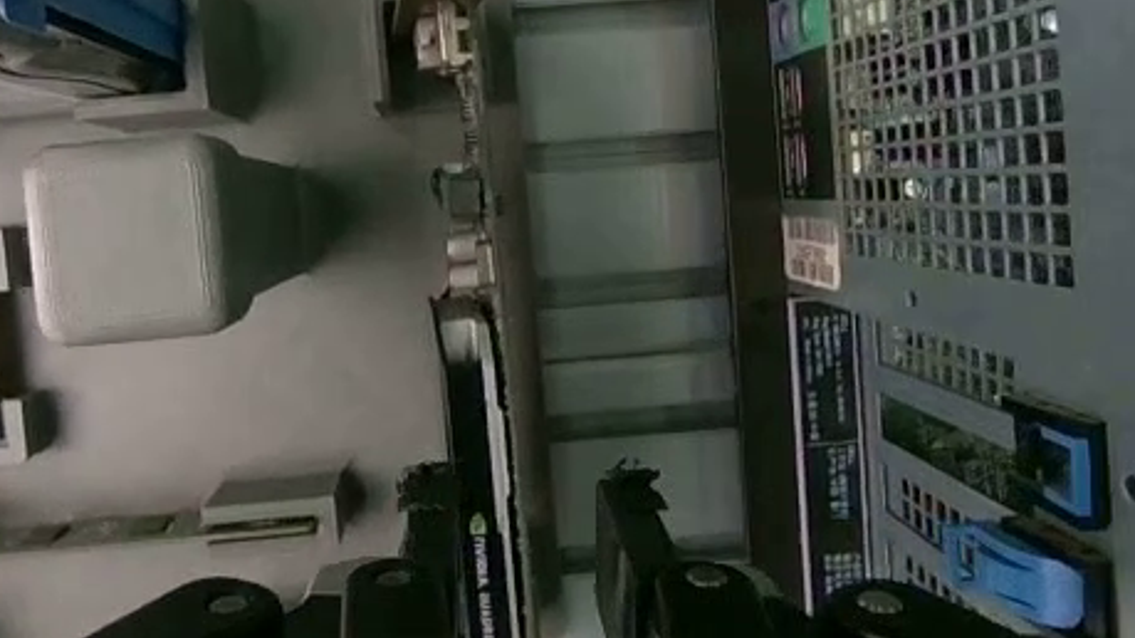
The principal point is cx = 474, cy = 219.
Provide the 3D position vector of the blue connector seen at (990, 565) in the camera's frame, axes x right, y down, z forward, in meters. -> [0.084, 0.057, 0.158]
